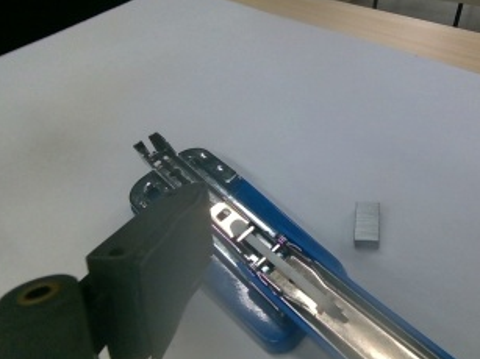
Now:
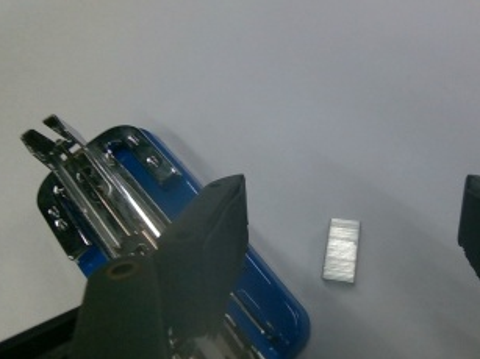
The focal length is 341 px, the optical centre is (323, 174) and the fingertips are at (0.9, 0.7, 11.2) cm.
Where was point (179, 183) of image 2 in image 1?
[241, 182]
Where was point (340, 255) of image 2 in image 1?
[366, 224]
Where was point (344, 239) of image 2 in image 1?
[368, 214]
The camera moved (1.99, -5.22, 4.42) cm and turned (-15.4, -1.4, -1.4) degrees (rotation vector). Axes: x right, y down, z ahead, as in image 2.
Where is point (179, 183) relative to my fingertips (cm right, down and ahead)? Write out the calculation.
Same point in image 1: (241, 182)
Lens distortion: small
With the camera's turn undone = (241, 182) rotated by (15.4, 1.4, 1.4) degrees = (248, 87)
Parallax in y = 87 - 183 = -96 px
Pixels from centre = 87 - 174 = -87 px
Depth = (focal length * move down - pixels from centre * move ahead) / parallax = (341 * (-5.22) - (-87) * 4.42) / (-96) = (-1780.02 - (-384.54)) / (-96) = -1395.48 / (-96) = 14.5 cm
Right of the camera = (x - centre x) * depth / focal length = (179 - 323) * 14.5 / 341 = -6.1 cm
Down from the camera = (y - centre y) * depth / focal length = (183 - 174) * 14.5 / 341 = 0.4 cm
From the fingertips = (right, down, depth) - fingertips = (-6.1, 0.4, 14.5) - (0.9, 0.7, 11.2) = (-7.0, -0.3, 3.3) cm
Between the fingers? no
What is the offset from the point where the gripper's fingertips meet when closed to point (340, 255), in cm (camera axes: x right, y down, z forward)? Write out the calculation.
Same point in image 1: (366, 224)
Lens distortion: small
With the camera's turn undone = (366, 224) rotated by (15.4, 1.4, 1.4) degrees = (374, 133)
Parallax in y = 133 - 255 = -122 px
Pixels from centre = 133 - 174 = -41 px
Depth = (focal length * move down - pixels from centre * move ahead) / parallax = (341 * (-5.22) - (-41) * 4.42) / (-122) = (-1780.02 - (-181.22)) / (-122) = -1598.8 / (-122) = 13.1 cm
Right of the camera = (x - centre x) * depth / focal length = (340 - 323) * 13.1 / 341 = 0.7 cm
Down from the camera = (y - centre y) * depth / focal length = (255 - 174) * 13.1 / 341 = 3.1 cm
From the fingertips = (right, down, depth) - fingertips = (0.7, 3.1, 13.1) - (0.9, 0.7, 11.2) = (-0.2, 2.4, 1.9) cm
Between the fingers? no
